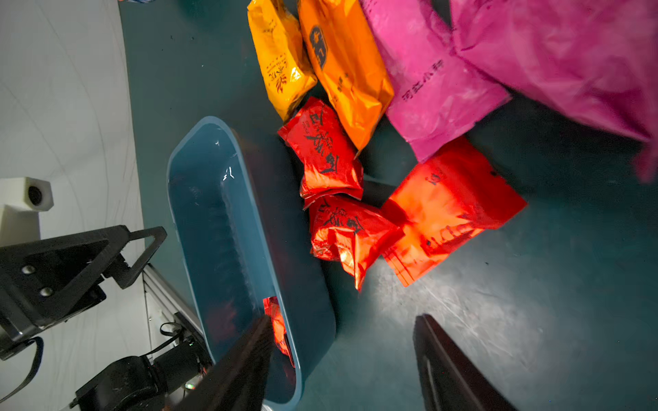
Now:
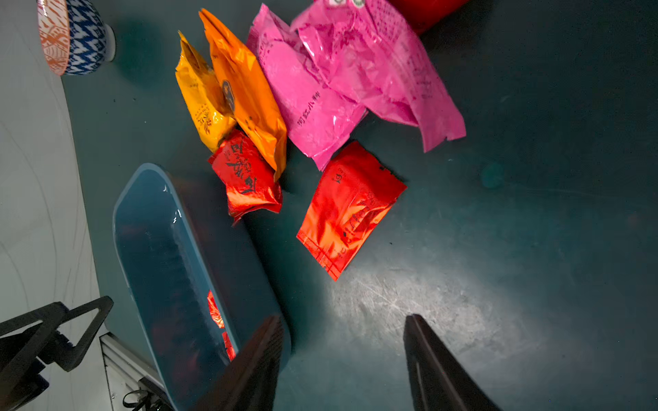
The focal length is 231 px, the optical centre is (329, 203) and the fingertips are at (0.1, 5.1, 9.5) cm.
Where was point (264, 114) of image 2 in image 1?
[362, 72]
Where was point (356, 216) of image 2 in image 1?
[451, 228]
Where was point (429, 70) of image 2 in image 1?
out of view
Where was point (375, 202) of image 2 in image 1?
[483, 218]
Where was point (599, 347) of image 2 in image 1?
out of view
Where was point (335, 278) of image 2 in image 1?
[406, 284]
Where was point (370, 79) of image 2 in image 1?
[554, 53]
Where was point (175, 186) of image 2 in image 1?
[243, 149]
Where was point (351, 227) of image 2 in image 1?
[441, 239]
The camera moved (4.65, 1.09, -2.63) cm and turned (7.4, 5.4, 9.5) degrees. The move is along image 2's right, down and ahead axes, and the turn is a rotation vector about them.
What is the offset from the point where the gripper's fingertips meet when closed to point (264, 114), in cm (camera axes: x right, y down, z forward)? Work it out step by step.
Match in image 1: (362, 72)
Lens distortion: small
Without the rotation = (362, 72) rotated by (-7.4, -5.4, -9.5) degrees = (321, 108)
Shift in x = 321 - 264 = 57 px
Pixels from centre = 321 - 329 = -8 px
Depth = (focal length * move right - pixels from centre * move ahead) / shift = (231 * 4.65 - (-8) * (-2.63)) / 57 = (1074.15 - 21.04) / 57 = 1053.11 / 57 = 18.5 cm
Right of the camera: about -5.2 cm
Down from the camera: about -6.7 cm
From the fingertips = (right, down, depth) - fingertips = (-5.2, -6.7, 18.5) - (0.1, 5.1, 9.5) = (-5.3, -11.8, 9.0) cm
Would closing now pinch that exact spot? no
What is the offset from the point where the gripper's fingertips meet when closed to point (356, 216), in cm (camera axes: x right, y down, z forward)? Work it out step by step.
Match in image 1: (451, 228)
Lens distortion: small
Without the rotation = (451, 228) rotated by (-7.4, -5.4, -9.5) degrees = (431, 238)
Shift in x = 431 - 356 = 75 px
Pixels from centre = 431 - 329 = 102 px
Depth = (focal length * move right - pixels from centre * move ahead) / shift = (231 * 4.65 - 102 * (-2.63)) / 75 = (1074.15 - (-268.26)) / 75 = 1342.41 / 75 = 17.9 cm
Right of the camera = (x - centre x) * depth / focal length = (356 - 329) * 17.9 / 231 = 2.1 cm
Down from the camera = (y - centre y) * depth / focal length = (216 - 203) * 17.9 / 231 = 1.0 cm
From the fingertips = (right, down, depth) - fingertips = (2.1, 1.0, 17.9) - (0.1, 5.1, 9.5) = (2.0, -4.1, 8.4) cm
Would closing now pinch that exact spot? no
